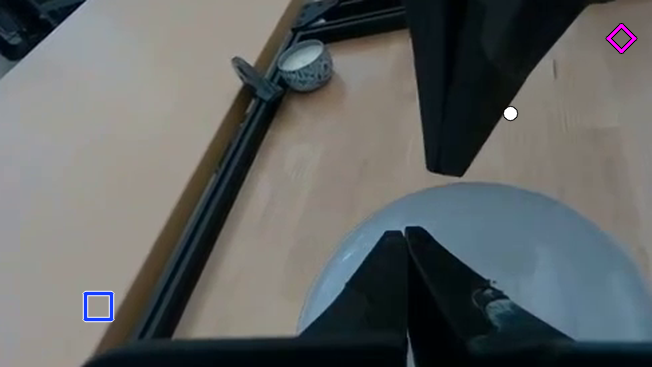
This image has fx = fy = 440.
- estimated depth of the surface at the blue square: 40.9 centimetres.
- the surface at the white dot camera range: 36.3 centimetres.
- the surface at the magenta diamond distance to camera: 36.6 centimetres.
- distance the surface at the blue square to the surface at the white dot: 40.5 centimetres.
